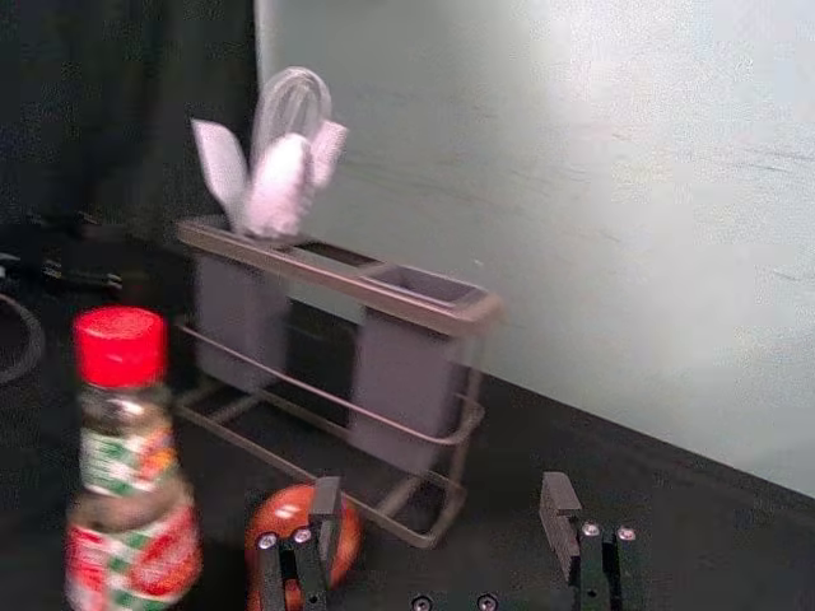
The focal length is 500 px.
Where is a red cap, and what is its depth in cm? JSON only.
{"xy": [120, 340], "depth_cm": 19.5}
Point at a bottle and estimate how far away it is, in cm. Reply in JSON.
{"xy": [134, 550], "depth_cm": 22.5}
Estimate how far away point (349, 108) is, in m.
0.910
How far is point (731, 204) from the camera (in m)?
0.665
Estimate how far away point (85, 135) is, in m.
0.814
